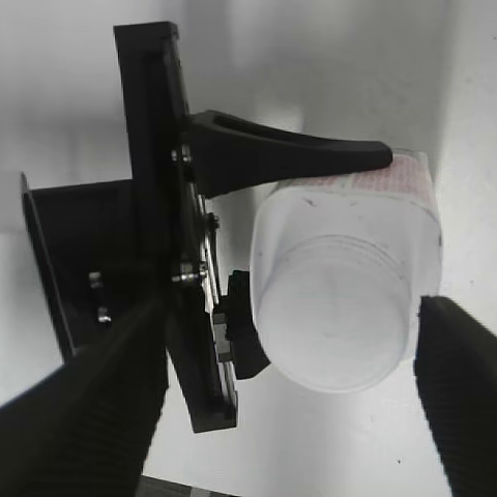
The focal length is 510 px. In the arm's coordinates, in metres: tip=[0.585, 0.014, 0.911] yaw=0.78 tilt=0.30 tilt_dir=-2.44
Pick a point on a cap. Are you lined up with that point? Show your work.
Cap: pixel (332, 321)
Where the gripper would land: (297, 325)
Gap right in the picture ≈ 0.009 m
Gap up in the picture ≈ 0.002 m
Picture right, in the arm's axes = (cos(yaw), sin(yaw)) = (cos(0.78), sin(0.78)) = (0.711, 0.703)
Picture up, in the arm's axes = (-sin(yaw), cos(yaw)) = (-0.703, 0.711)
Move = gap right × picture right + gap up × picture up = 0.009 × (0.711, 0.703) + 0.002 × (-0.703, 0.711) = (0.005, 0.008) m
New position = tip + move = (0.585, 0.014) + (0.005, 0.008) = (0.590, 0.022) m
Distance to move = √(0.005² + 0.008²) = 0.009 m
Lined up (within 0.02 m)? 0.009 < 0.02, so yes
